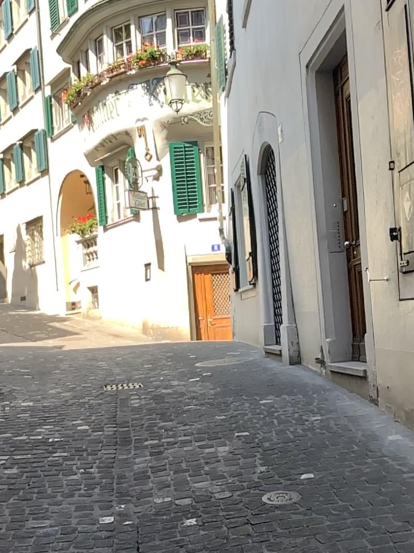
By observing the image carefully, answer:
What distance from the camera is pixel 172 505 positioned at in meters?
3.91

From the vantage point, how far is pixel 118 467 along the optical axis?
4.61 m

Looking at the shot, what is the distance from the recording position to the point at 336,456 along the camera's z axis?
451 centimetres

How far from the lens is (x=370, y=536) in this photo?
3299 millimetres

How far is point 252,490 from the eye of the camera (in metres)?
4.04

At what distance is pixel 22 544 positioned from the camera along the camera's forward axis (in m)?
3.54
